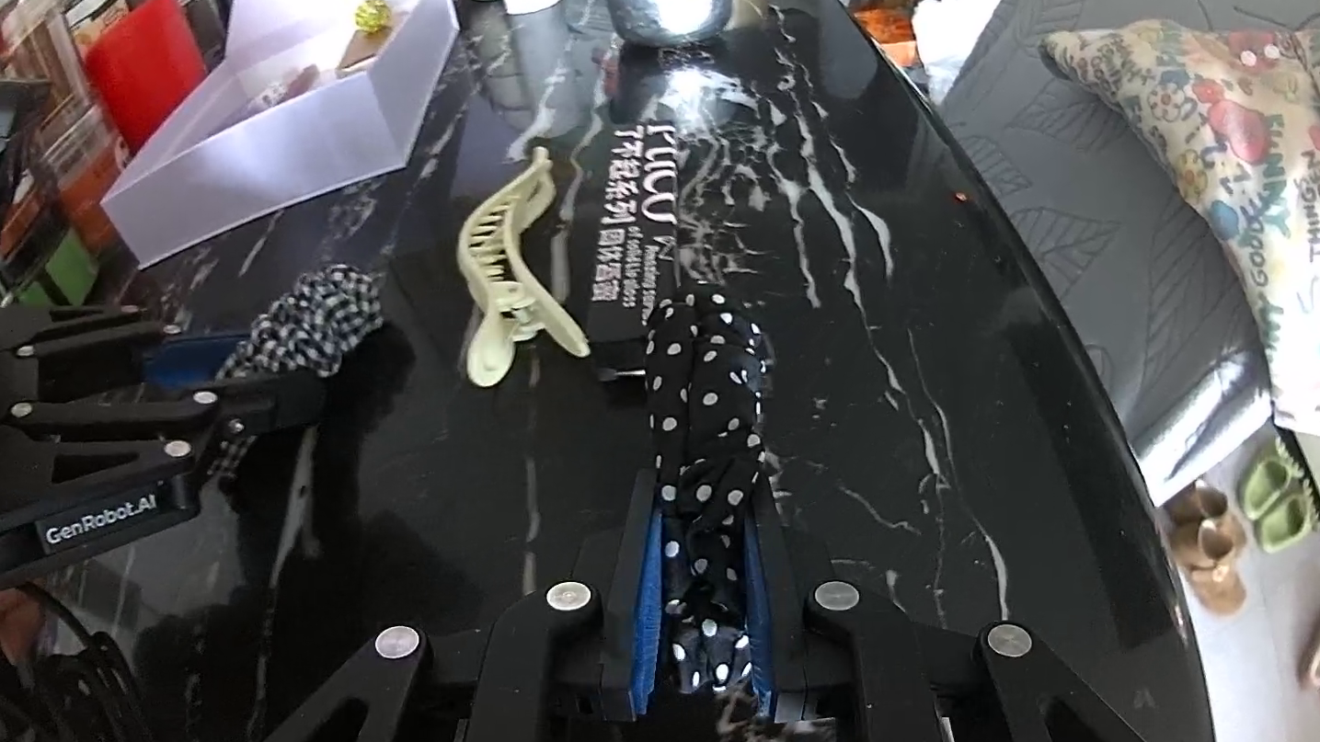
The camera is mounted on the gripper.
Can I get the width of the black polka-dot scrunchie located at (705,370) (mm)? In reality, the black polka-dot scrunchie located at (705,370) is 19 mm wide.
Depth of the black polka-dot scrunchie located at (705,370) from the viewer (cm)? From the viewpoint of this photo, the black polka-dot scrunchie located at (705,370) is 12.2 cm away.
